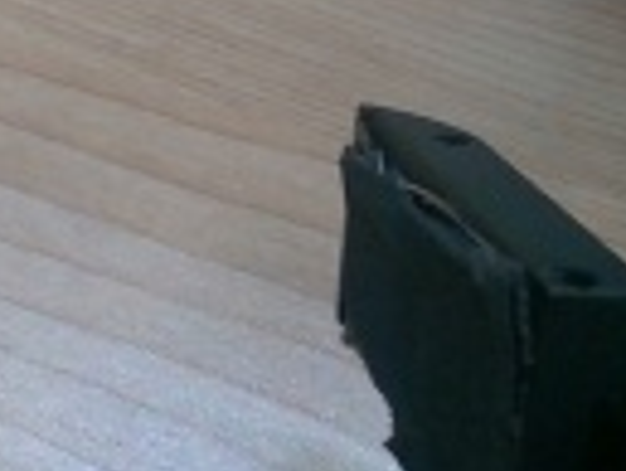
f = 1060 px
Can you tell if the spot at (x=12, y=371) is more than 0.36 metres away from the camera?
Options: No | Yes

No

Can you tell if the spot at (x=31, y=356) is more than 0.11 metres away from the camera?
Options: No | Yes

Yes

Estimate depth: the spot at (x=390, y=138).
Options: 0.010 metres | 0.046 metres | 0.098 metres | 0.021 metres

0.098 metres

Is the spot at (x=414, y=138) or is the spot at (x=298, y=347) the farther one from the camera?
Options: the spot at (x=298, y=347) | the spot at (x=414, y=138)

the spot at (x=298, y=347)

